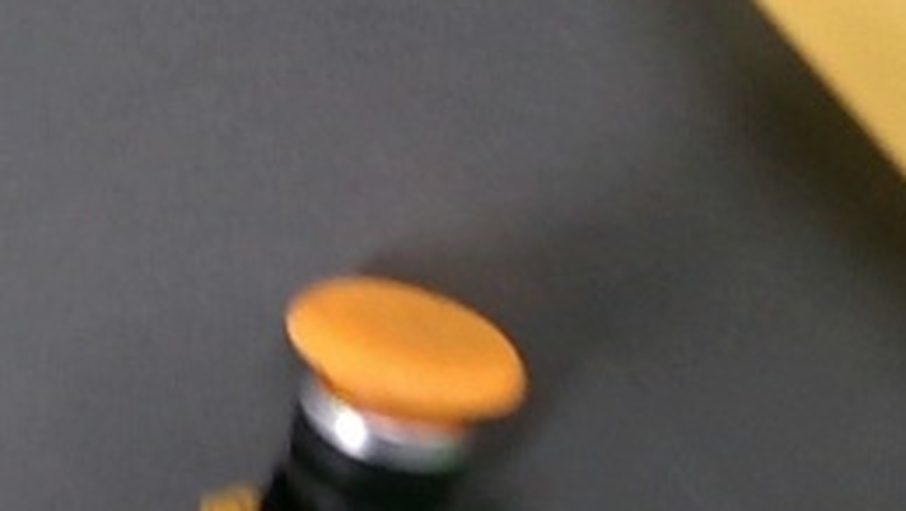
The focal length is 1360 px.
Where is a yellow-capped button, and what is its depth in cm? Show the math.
Position in the image: (397, 348)
Edge pixels: (289, 323), (523, 381)
Size in the image = √((523 - 289)² + (381 - 323)²) = 241 px
True size ≈ 3.9 cm
Depth = focal length × true size / size in the image = 1360 × 3.9 / 241 = 22.0 cm
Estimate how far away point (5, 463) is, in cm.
25.9
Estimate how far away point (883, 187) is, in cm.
21.9
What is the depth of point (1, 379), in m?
0.26
